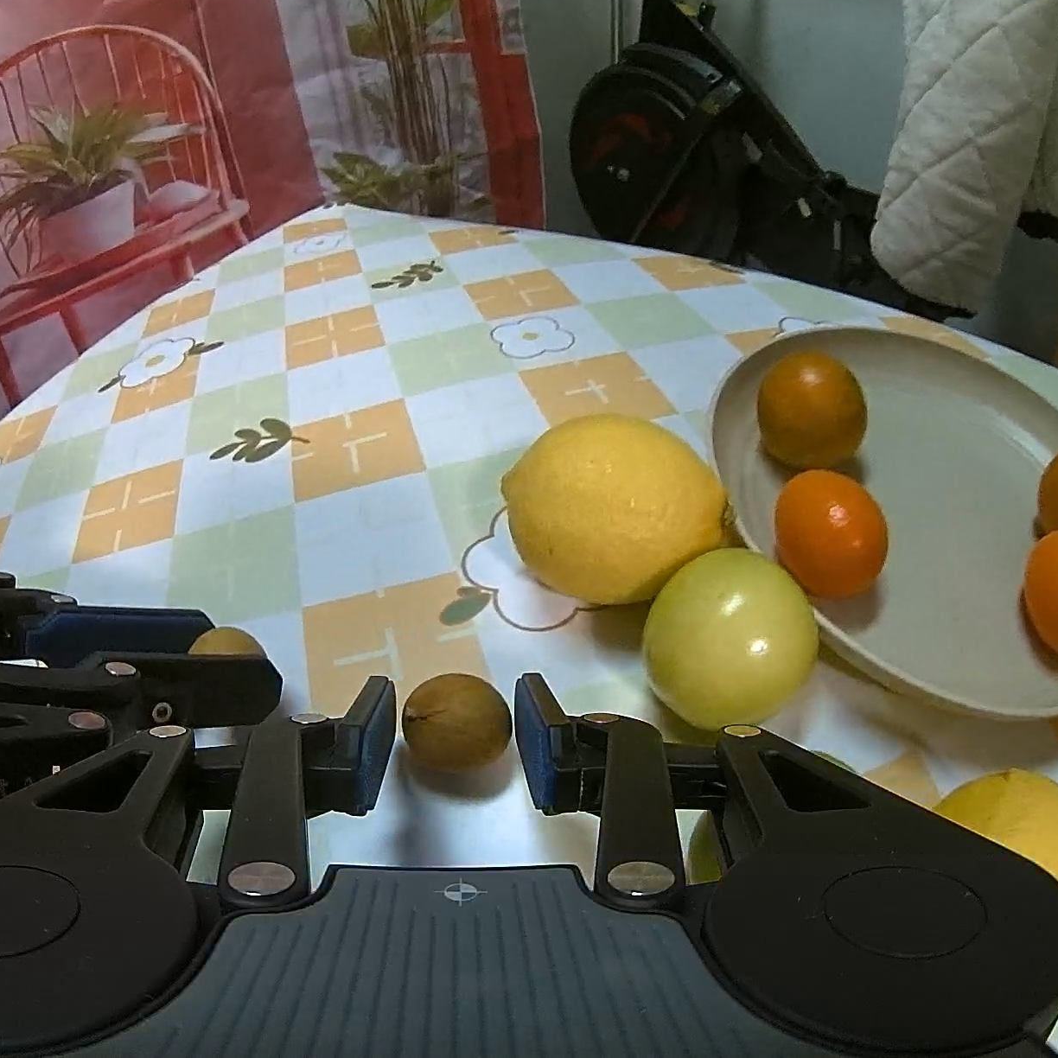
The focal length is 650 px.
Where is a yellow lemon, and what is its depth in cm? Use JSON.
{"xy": [614, 501], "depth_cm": 16.7}
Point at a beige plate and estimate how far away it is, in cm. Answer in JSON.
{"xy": [959, 443], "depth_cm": 21.1}
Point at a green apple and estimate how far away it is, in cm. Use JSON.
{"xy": [729, 642], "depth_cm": 14.2}
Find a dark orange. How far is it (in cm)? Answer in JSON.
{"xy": [830, 525], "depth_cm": 16.4}
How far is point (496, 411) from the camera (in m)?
0.277
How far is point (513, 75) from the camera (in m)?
0.836
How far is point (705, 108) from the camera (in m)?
0.824
